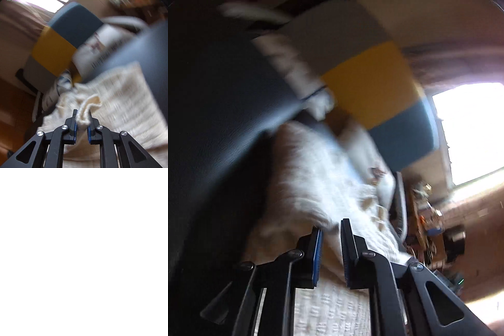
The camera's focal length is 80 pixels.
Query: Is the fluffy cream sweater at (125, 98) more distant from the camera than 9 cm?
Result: Yes
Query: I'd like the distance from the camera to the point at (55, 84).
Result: 76 cm
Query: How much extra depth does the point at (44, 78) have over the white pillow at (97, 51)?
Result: 39 cm
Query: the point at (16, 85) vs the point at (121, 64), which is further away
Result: The point at (16, 85)
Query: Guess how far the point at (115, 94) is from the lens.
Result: 16 cm
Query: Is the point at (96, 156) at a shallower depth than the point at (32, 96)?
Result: Yes
